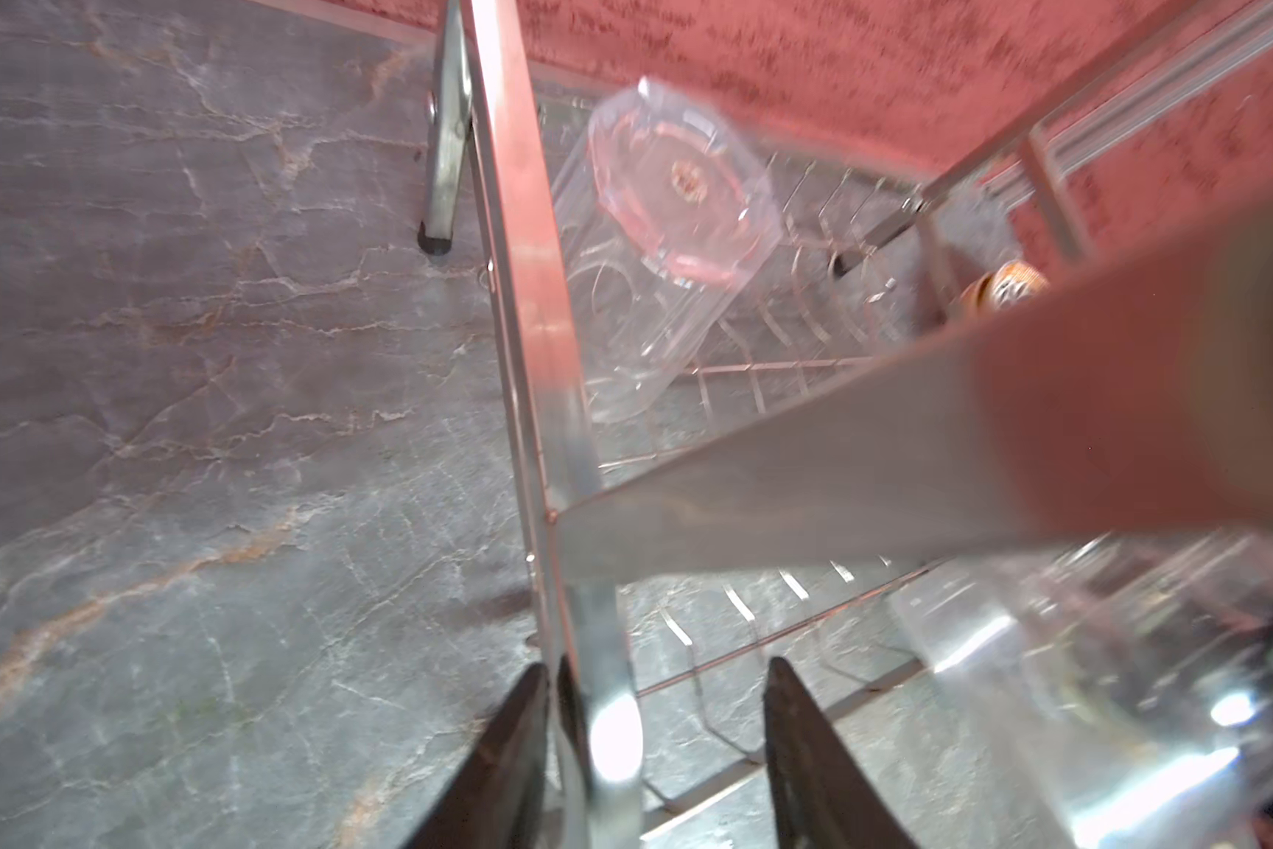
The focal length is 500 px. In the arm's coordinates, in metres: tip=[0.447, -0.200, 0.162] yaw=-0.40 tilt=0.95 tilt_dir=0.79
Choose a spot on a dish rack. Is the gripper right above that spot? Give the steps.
Dish rack: pixel (650, 644)
Going straight down, the gripper lands at: (491, 656)
Error right in the image ~ 0.077 m
Error up in the image ~ 0.002 m
Image right, in the arm's axes = (cos(yaw), sin(yaw)) = (cos(-0.40), sin(-0.40)) = (0.921, -0.389)
Image up, in the arm's axes = (-sin(yaw), cos(yaw)) = (0.389, 0.921)
Move = error right * image right + error up * image up = 0.077 * (0.921, -0.389) + 0.002 * (0.389, 0.921) = (0.072, -0.028) m
New position = tip + move = (0.447, -0.200) + (0.072, -0.028) = (0.519, -0.228) m
Distance to move = sqrt(0.072**2 + (-0.028)**2) = 0.077 m
Lined up (within 0.02 m)? 0.077 >= 0.02, so no
